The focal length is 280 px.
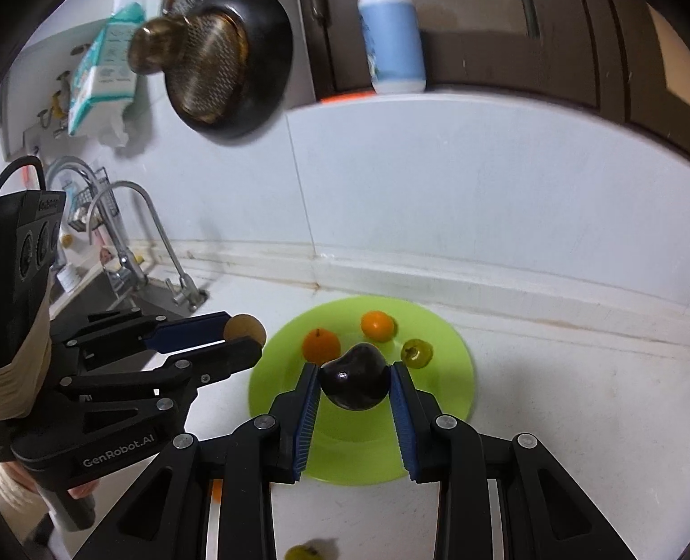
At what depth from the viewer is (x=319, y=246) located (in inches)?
14.84

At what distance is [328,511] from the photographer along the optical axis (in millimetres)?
160

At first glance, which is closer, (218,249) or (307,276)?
(307,276)

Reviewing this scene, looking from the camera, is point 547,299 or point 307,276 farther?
point 307,276

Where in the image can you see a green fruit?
(304, 557)

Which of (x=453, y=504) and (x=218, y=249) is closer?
(x=453, y=504)

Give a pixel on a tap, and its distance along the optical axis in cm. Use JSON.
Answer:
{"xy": [163, 236], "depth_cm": 36.5}

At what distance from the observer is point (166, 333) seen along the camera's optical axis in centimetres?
13.3

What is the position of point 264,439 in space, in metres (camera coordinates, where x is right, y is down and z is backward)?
(-0.023, 0.043, -0.065)

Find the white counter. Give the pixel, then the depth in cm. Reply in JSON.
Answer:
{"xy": [575, 413], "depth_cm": 17.4}

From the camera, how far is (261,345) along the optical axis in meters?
0.147

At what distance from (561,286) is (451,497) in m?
0.314

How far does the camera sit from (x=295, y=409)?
0.080 meters

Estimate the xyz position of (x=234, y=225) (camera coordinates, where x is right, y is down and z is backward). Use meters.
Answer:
(-0.180, -0.090, -0.423)

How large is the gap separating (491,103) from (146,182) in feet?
2.037

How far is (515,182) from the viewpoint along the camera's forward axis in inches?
8.81

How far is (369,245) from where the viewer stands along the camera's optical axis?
1.130ft

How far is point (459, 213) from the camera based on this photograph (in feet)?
0.890

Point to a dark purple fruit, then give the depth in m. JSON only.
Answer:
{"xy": [356, 376], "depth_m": 0.101}

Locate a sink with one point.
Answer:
(94,297)

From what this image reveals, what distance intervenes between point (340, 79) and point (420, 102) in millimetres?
134

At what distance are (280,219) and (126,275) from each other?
452mm
